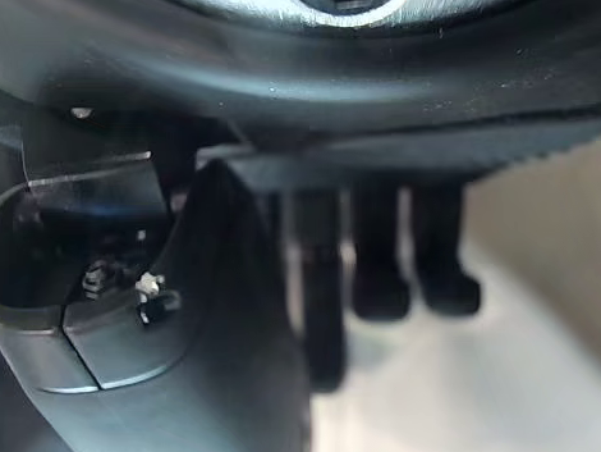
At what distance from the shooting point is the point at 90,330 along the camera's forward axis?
49 mm

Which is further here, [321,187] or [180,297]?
[321,187]

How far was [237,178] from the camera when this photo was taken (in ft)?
0.224

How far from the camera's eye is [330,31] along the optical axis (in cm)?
4.9

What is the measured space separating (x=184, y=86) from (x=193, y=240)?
21 mm

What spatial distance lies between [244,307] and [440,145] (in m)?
0.042

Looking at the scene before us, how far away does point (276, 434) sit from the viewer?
0.068 meters

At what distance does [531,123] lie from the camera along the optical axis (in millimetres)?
58

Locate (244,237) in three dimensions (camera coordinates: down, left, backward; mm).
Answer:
(2, 9, -66)

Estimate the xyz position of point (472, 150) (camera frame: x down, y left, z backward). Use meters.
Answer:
(-0.013, -0.029, -0.065)

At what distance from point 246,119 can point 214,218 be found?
0.051 ft

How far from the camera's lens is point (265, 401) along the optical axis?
0.065 meters

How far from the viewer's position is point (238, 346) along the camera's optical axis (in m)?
0.060

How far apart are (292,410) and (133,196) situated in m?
0.047

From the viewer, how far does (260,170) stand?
0.076 meters

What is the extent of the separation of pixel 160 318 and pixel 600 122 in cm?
7.1

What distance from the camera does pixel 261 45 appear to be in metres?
0.049

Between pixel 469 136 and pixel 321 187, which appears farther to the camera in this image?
pixel 321 187

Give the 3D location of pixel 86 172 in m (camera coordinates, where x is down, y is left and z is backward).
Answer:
(-0.007, 0.030, -0.056)
